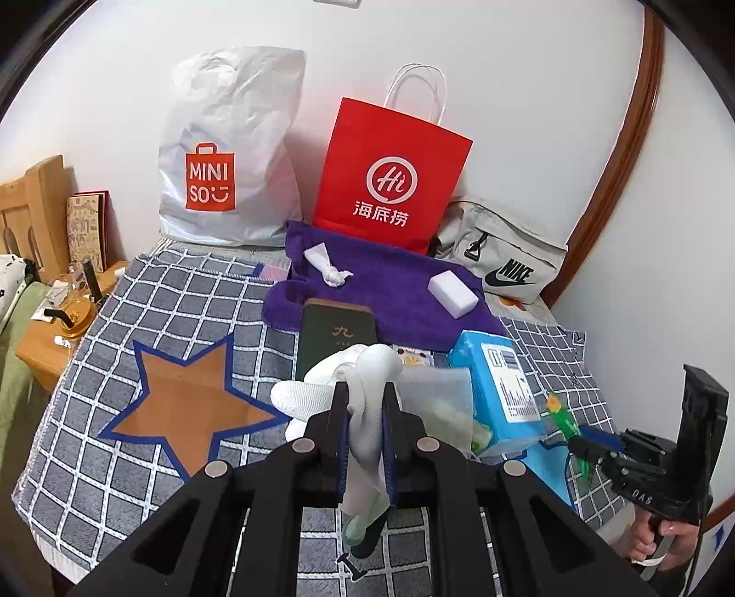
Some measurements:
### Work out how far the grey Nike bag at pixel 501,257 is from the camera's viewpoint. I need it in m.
0.521 meters.

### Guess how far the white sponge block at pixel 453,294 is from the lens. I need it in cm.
45.8 centimeters.

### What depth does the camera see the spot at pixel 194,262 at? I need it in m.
0.368 meters.

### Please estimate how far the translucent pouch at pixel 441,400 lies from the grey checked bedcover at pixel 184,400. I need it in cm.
25.7 centimeters.

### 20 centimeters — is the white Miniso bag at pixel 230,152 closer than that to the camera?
No.

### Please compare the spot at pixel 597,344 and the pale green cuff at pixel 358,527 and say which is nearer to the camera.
The pale green cuff at pixel 358,527.

